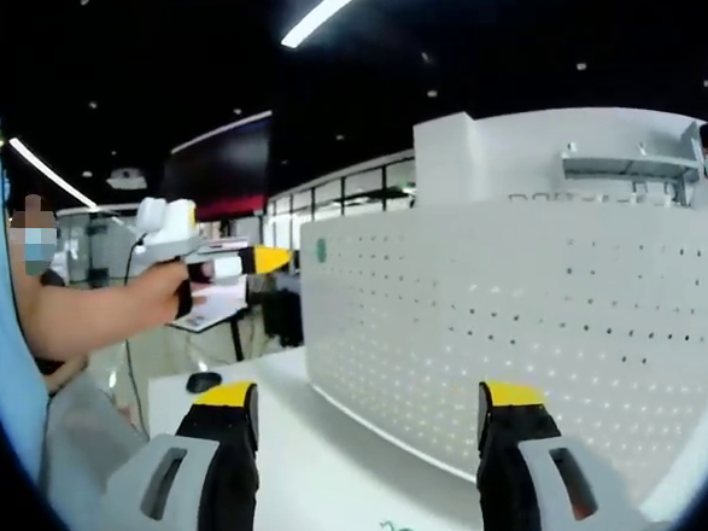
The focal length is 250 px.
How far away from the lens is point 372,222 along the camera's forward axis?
0.36 meters

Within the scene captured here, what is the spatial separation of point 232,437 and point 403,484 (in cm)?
33.3

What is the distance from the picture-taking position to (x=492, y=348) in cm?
23.5

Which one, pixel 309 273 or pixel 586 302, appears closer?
pixel 586 302

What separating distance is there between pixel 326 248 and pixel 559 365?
1.288 feet

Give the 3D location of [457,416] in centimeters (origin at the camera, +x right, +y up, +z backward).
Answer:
(13.0, -19.4, -26.6)

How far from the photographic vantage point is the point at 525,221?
0.666ft

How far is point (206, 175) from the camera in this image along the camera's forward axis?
2.479 ft

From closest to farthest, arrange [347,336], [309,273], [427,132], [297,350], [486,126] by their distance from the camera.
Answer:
[347,336], [309,273], [297,350], [486,126], [427,132]

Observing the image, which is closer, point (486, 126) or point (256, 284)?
point (486, 126)

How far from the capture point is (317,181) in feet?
16.75

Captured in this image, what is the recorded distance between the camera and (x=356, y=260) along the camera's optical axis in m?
0.39

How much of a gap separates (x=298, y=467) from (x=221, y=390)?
12.62 inches

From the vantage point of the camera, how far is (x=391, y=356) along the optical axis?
350mm

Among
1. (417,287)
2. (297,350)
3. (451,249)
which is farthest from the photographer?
(297,350)

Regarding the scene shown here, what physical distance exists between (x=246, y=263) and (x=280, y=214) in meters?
5.71

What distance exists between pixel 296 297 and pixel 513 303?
2.72 m

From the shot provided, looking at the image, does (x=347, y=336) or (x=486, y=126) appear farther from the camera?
(x=486, y=126)

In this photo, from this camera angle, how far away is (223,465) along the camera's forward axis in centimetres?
5.0

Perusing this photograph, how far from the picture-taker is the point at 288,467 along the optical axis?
29.1 cm

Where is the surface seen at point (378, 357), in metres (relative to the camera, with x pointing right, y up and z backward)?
(0.036, -0.141, -0.371)

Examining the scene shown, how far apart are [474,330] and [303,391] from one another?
1.390 ft

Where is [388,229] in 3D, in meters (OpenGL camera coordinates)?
(0.047, 0.048, -0.338)
